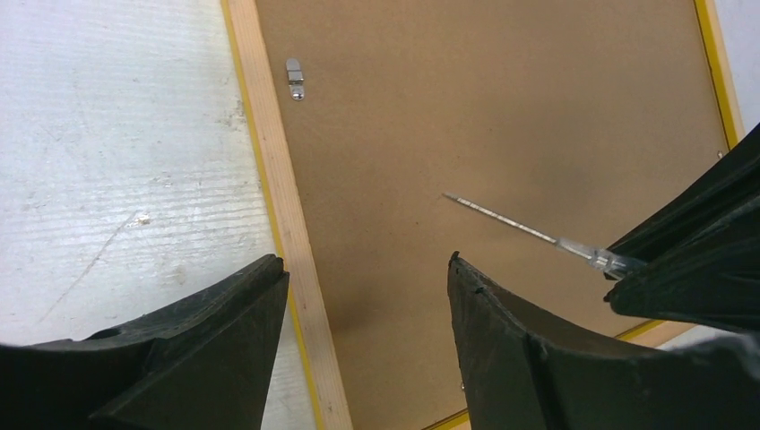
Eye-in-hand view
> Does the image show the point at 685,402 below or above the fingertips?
below
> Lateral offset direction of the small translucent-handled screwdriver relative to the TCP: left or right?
right
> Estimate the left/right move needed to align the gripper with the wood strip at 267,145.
left 5.3 cm
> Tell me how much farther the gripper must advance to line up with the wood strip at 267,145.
7.6 cm
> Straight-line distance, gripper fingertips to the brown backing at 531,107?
20.2 cm
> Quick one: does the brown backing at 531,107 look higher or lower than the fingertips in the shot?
higher
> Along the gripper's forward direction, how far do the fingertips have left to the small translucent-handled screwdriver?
0.7 cm
